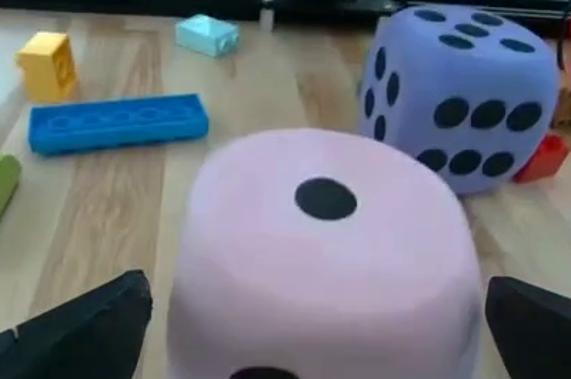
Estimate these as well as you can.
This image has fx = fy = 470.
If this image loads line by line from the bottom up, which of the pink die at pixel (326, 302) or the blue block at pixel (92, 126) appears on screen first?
The pink die.
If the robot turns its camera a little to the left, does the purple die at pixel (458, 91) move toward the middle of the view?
No.
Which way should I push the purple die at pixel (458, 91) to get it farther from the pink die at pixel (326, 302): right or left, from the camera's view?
Right.
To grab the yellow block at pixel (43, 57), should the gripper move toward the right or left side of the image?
Left.
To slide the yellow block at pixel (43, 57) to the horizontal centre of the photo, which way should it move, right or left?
Right.
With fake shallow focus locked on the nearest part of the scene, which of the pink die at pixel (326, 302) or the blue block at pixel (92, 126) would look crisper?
The pink die.
